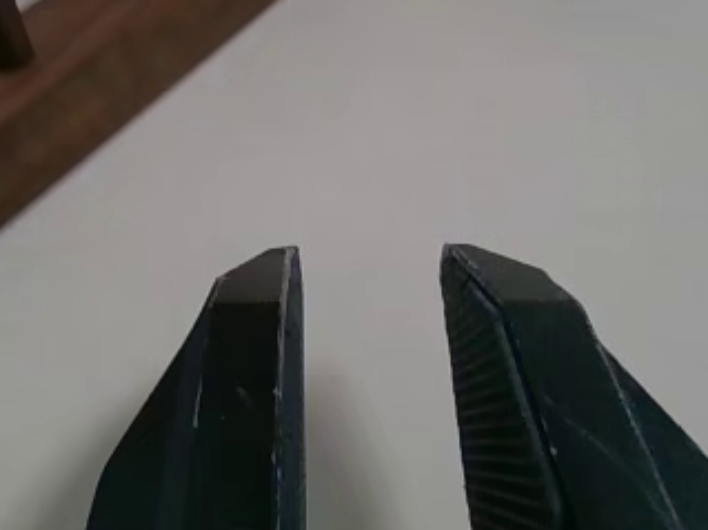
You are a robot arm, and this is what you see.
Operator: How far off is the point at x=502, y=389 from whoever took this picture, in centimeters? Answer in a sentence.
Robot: The point at x=502, y=389 sits about 7.7 cm away.
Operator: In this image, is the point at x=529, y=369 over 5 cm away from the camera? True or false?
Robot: true
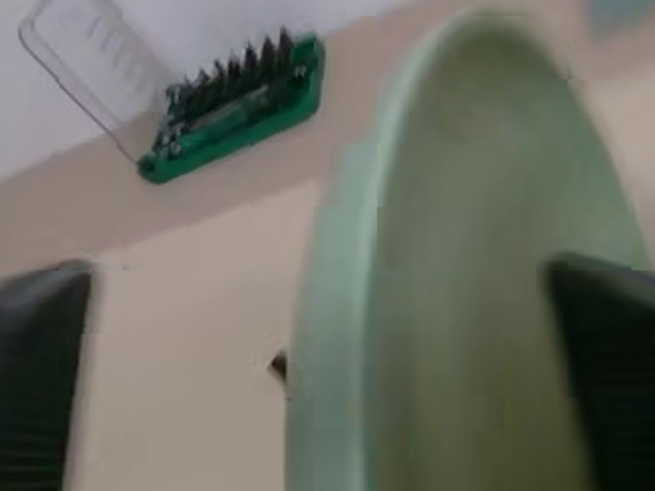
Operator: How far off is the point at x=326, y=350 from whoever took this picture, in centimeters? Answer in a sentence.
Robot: The point at x=326, y=350 sits about 9.5 cm away.
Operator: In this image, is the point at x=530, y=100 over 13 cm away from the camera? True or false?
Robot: true
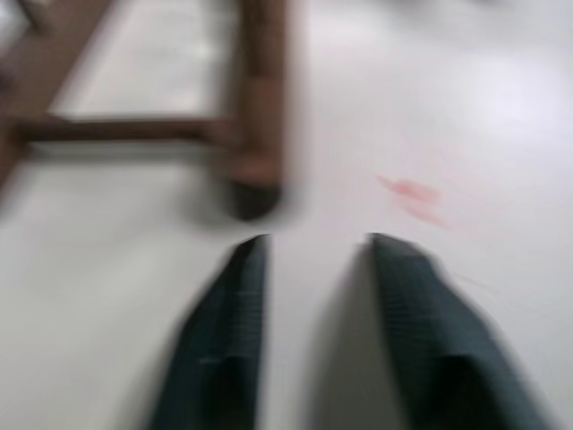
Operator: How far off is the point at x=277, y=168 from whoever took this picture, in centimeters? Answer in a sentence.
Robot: The point at x=277, y=168 sits about 9.5 cm away.
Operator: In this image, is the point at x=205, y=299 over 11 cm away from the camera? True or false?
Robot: false
